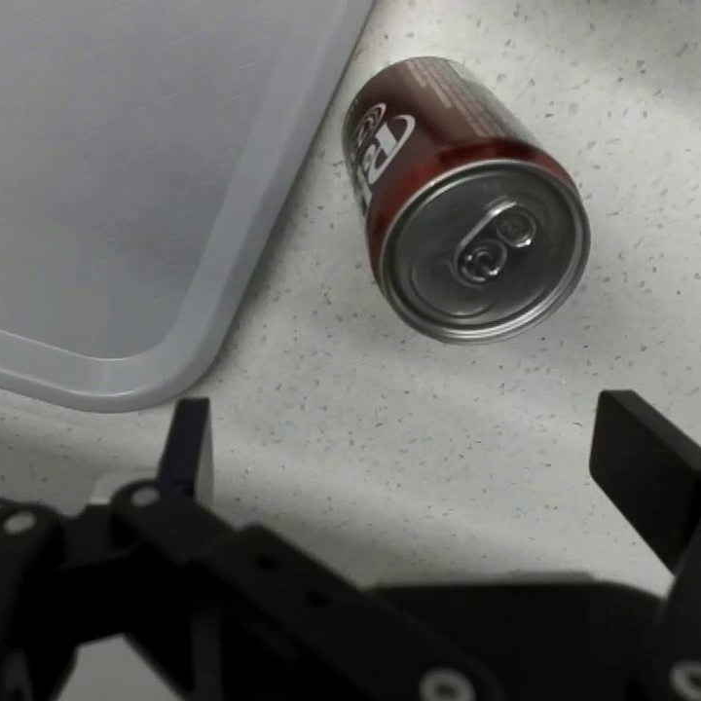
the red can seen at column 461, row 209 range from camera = 17.8 centimetres
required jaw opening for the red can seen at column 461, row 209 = 5.1 centimetres
